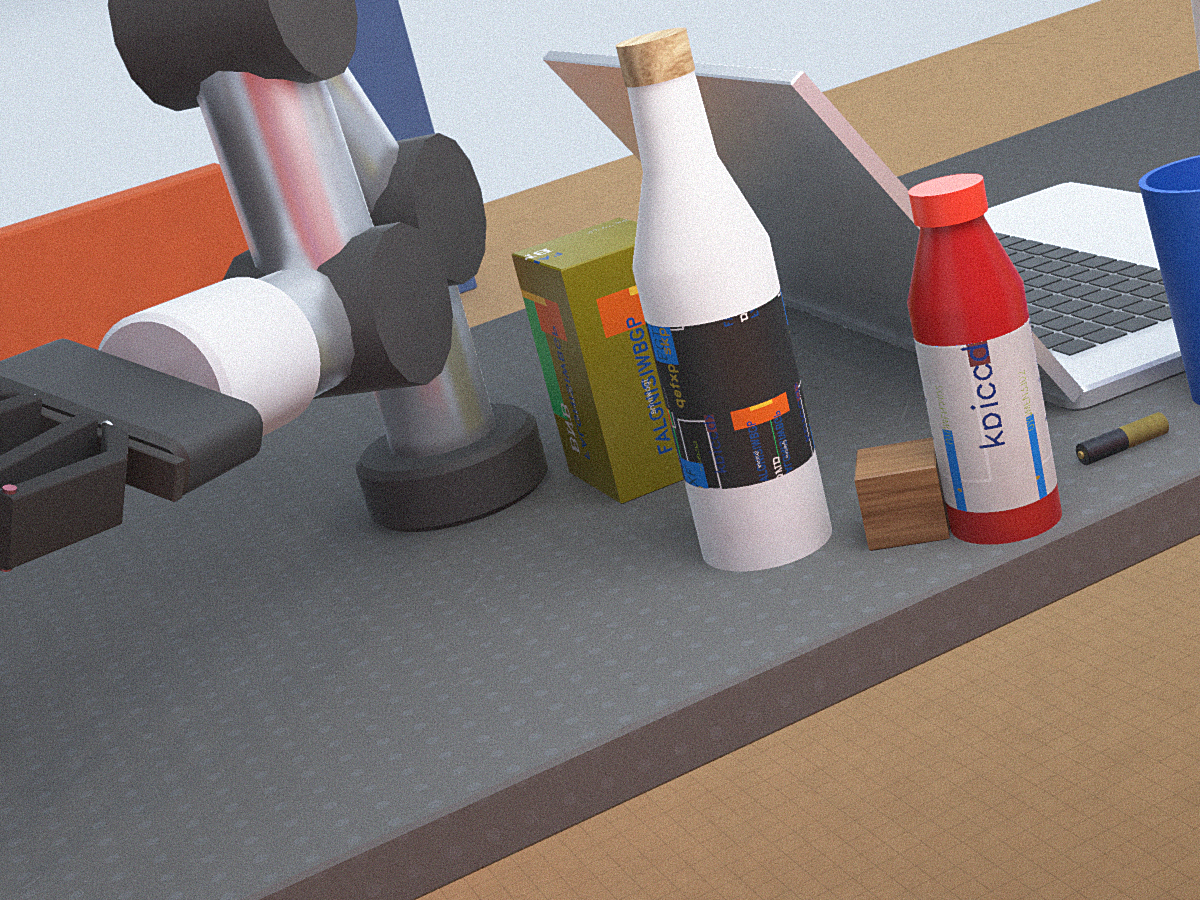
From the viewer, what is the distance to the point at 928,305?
70.4 centimetres

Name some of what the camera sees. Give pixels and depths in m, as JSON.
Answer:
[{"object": "bottle", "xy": [718, 328], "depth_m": 0.728}, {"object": "box", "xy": [599, 360], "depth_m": 0.857}]

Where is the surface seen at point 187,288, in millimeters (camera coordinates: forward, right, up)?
(1956, -463, 181)

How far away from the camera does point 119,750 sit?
29.57 inches

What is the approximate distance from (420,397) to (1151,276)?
16.26 inches

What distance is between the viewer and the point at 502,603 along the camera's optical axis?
79.9cm

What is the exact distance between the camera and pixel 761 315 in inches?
28.85

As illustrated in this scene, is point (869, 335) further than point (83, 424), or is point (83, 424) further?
point (869, 335)

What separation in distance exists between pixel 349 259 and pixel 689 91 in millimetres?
181

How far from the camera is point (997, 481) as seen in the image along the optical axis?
2.362 feet

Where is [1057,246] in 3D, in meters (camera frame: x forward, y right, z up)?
(1.073, 0.282, 0.125)

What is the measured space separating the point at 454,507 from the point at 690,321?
0.222 metres

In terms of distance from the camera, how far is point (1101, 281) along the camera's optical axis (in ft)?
3.238

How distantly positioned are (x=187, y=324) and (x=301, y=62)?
0.470 ft

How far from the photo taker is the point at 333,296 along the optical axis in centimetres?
78.8

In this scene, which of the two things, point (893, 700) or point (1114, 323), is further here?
point (893, 700)

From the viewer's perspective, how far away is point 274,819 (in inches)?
25.98

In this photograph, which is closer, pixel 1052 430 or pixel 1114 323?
pixel 1052 430
